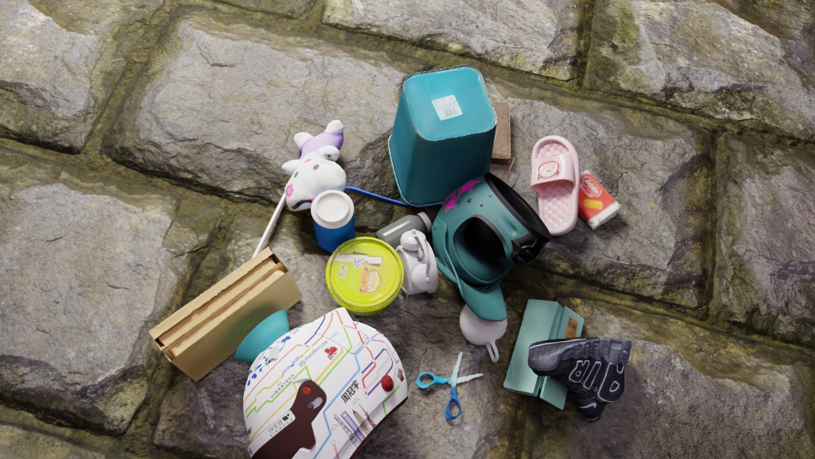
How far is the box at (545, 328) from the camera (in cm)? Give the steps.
Edge pixels: (560, 304), (533, 396)
Real size ≈ 18.4 cm
Size in pixels = √((560 − 533)² + (396 − 304)²) = 96 px
Focal length ≈ 580 px
Distance = focal length × real size ÷ size in pixels = 580 × 18.4 ÷ 96 = 111.2 cm
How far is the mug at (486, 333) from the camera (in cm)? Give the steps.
Edge pixels: (459, 315), (505, 332)
Real size ≈ 9.2 cm
Size in pixels = √((505 − 459)² + (332 − 315)²) = 49 px
Distance = focal length × real size ÷ size in pixels = 580 × 9.2 ÷ 49 = 108.9 cm
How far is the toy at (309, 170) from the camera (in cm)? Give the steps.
Edge pixels: (339, 120), (290, 209)
Real size ≈ 20.7 cm
Size in pixels = √((339 − 290)² + (209 − 120)²) = 102 px
Distance = focal length × real size ÷ size in pixels = 580 × 20.7 ÷ 102 = 117.7 cm
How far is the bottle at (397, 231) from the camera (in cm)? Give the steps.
Edge pixels: (379, 239), (428, 216)
Real size ≈ 10.8 cm
Size in pixels = √((428 − 379)² + (239 − 216)²) = 54 px
Distance = focal length × real size ÷ size in pixels = 580 × 10.8 ÷ 54 = 116.0 cm
